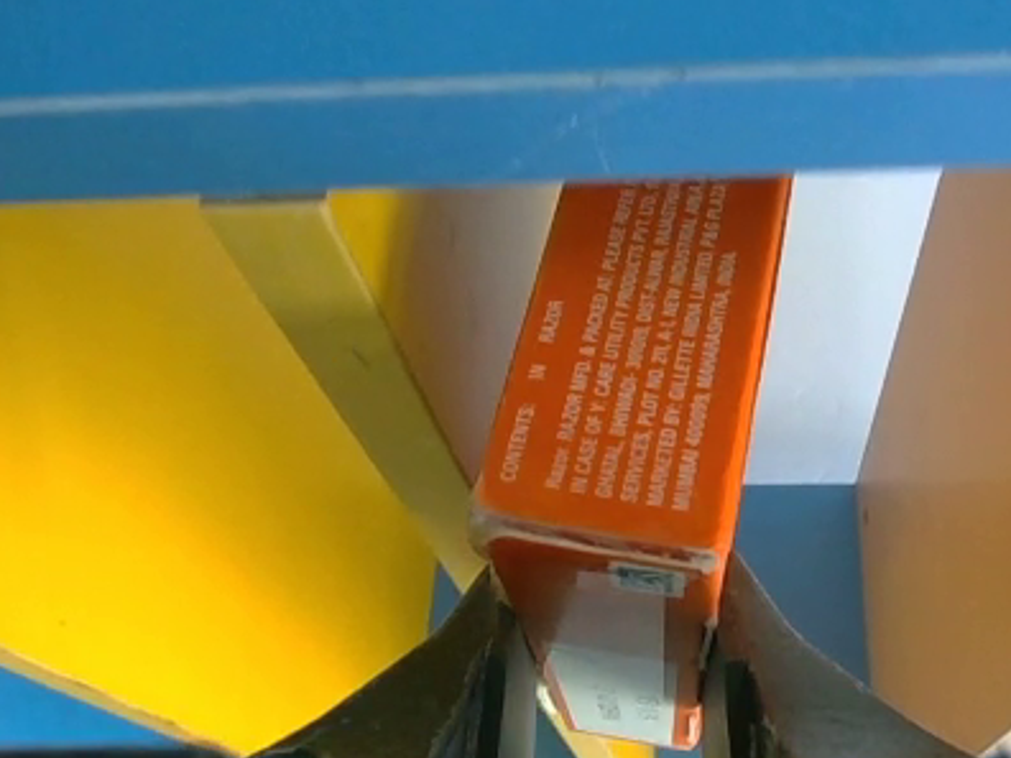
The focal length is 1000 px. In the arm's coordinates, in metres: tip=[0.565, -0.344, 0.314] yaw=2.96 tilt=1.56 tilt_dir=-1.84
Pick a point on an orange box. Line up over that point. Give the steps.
Orange box: pixel (603, 514)
Spot straight below the gripper: (621, 572)
Gap right in the image ~ -0.052 m
Gap up in the image ~ -0.021 m, after correcting for the viewing angle (in raw pixels, the point is above the landing spot)
Image right, in the arm's axes = (cos(yaw), sin(yaw)) = (cos(2.96), sin(2.96)) = (-0.984, 0.181)
Image up, in the arm's axes = (-sin(yaw), cos(yaw)) = (-0.181, -0.984)
Move = gap right * image right + gap up * image up = -0.052 * (-0.984, 0.181) + (-0.021) * (-0.181, -0.984) = (0.055, 0.011) m
Target = tip + move = (0.565, -0.344) + (0.055, 0.011) = (0.620, -0.333) m
Distance to move = sqrt(0.055**2 + 0.011**2) = 0.056 m
Lined up to begin with (within 0.02 m)? 0.056 >= 0.02, so no
